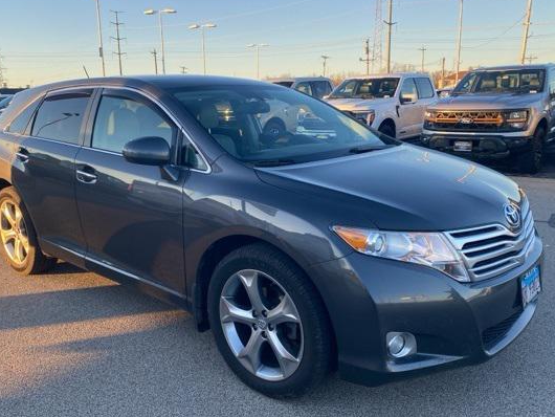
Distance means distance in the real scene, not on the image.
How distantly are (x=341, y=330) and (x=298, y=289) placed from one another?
28cm

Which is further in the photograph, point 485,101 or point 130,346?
point 485,101

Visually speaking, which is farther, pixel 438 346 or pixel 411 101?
pixel 411 101

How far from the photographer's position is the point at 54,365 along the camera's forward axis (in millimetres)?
3268

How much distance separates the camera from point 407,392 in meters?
2.96

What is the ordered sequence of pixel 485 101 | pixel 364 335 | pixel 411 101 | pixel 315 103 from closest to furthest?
pixel 364 335
pixel 315 103
pixel 485 101
pixel 411 101

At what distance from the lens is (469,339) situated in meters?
2.54

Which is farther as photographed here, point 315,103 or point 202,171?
point 315,103

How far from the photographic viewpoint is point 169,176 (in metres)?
3.21

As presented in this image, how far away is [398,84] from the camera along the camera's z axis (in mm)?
12534

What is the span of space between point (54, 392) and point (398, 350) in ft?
6.21

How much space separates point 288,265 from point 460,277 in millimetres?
804

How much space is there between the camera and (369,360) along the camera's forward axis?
2.51 metres

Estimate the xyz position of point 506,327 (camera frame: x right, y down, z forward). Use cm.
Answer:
(117, 61, 279)

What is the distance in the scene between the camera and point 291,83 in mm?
15182

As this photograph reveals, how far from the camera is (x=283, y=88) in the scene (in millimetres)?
4425

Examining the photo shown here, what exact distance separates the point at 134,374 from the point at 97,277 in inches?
71.4

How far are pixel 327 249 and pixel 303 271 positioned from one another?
20 cm

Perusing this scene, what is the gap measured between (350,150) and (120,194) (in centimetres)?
155

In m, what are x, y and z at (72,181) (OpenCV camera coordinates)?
(-1.49, -0.19, 3.90)

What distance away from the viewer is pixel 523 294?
283 centimetres

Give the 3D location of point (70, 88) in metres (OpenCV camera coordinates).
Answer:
(-1.66, -0.96, 4.31)

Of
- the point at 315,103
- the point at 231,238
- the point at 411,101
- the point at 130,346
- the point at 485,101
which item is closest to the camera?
the point at 231,238
